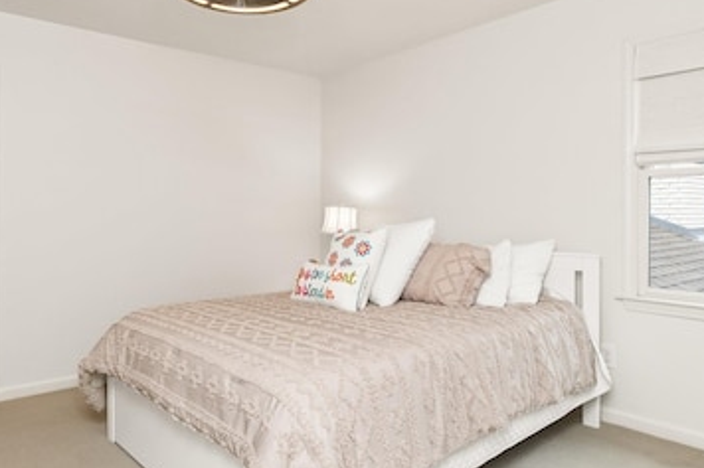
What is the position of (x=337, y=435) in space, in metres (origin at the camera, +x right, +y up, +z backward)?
(-0.05, -0.61, -1.70)

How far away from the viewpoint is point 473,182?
3.99 metres

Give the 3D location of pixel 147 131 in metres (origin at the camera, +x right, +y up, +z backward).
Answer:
(-1.48, 0.73, -4.09)

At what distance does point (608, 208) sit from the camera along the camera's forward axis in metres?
3.32

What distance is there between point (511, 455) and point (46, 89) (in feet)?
11.5

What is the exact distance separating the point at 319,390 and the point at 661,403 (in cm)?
222

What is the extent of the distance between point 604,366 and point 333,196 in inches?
104

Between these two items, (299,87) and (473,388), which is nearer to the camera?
(473,388)

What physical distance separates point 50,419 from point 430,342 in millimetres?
2283

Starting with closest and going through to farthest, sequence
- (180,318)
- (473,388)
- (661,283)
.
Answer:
1. (473,388)
2. (180,318)
3. (661,283)

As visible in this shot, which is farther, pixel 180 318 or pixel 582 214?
pixel 582 214

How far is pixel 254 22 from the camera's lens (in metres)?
3.79

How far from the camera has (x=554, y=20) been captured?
11.7 ft

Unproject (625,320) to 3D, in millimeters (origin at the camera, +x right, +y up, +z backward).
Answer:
(1477, -482, -3250)

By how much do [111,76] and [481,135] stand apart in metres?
2.54

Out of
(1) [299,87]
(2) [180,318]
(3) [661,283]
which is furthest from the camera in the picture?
(1) [299,87]

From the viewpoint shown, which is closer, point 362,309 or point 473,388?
point 473,388

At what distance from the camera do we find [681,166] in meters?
3.11

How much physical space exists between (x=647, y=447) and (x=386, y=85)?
3002mm

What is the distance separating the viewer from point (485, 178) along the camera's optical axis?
3.92 m

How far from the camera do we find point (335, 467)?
164cm

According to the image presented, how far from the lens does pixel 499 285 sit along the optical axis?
3.19m

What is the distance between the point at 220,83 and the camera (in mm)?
4525
